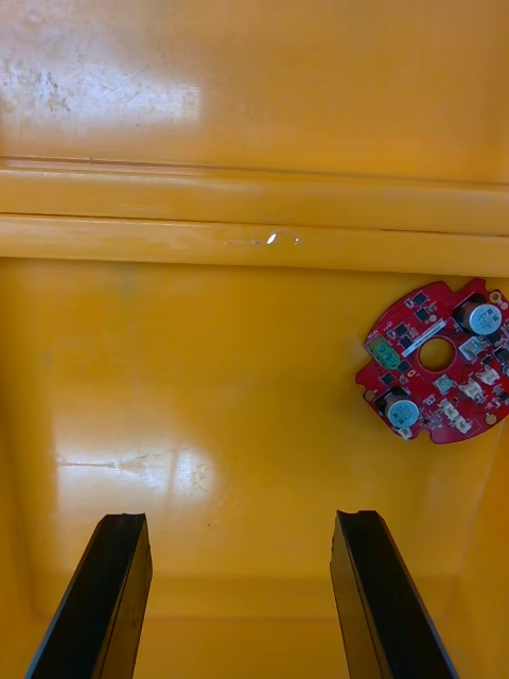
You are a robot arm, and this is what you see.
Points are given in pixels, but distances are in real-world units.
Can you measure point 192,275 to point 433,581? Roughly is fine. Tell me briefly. Around 28 centimetres.
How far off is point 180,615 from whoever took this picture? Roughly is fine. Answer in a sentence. Point 180,615 sits about 30 centimetres away.
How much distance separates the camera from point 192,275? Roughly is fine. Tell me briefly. Maybe 22 centimetres.
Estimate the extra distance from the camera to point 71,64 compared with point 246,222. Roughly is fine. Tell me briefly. by 4 centimetres
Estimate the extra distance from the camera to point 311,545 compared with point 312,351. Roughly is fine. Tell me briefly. by 5 centimetres
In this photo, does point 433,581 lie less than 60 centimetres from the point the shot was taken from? Yes.
